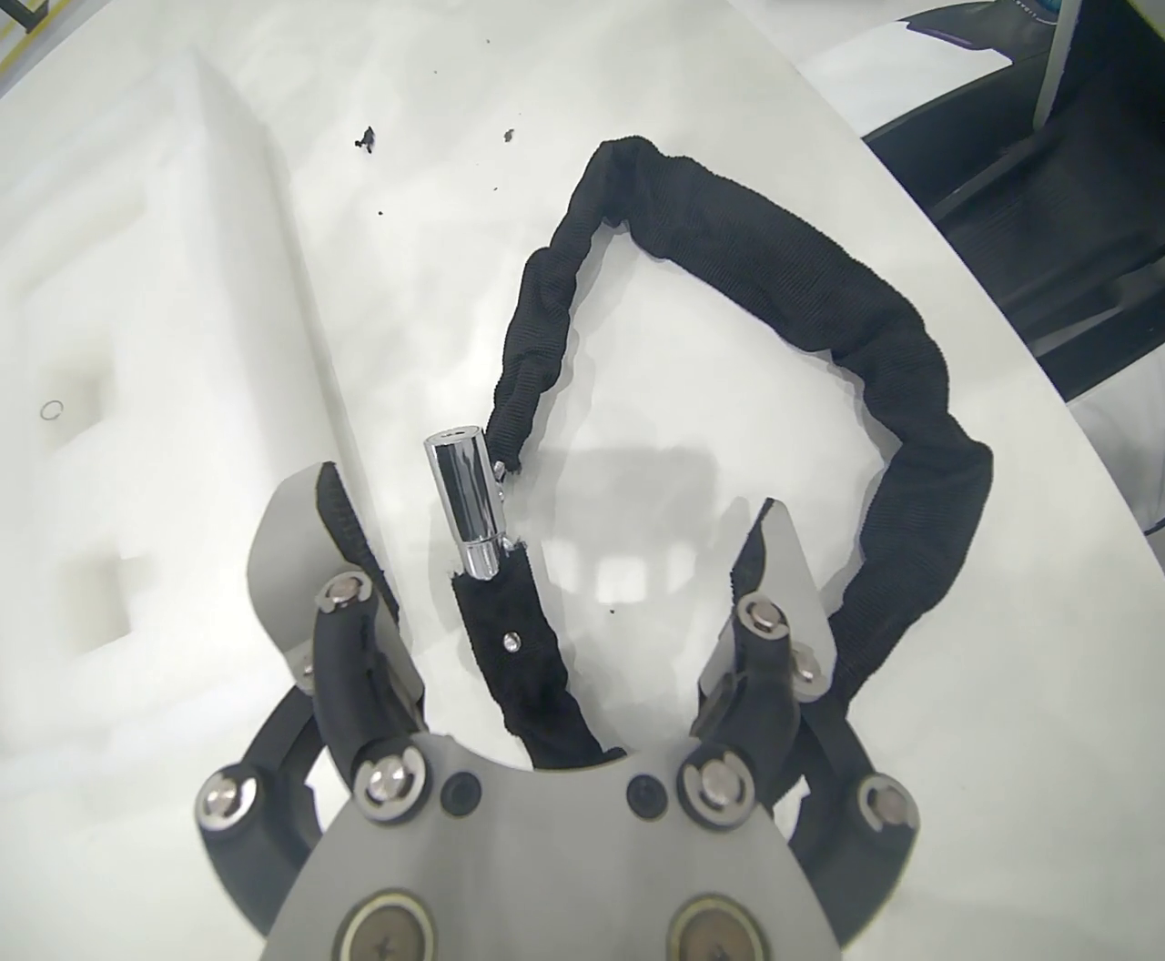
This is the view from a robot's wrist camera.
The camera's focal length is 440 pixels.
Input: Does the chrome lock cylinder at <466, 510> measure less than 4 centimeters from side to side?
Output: Yes
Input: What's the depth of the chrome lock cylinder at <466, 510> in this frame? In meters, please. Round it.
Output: About 0.14 meters
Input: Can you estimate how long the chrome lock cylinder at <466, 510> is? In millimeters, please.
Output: About 48 millimeters
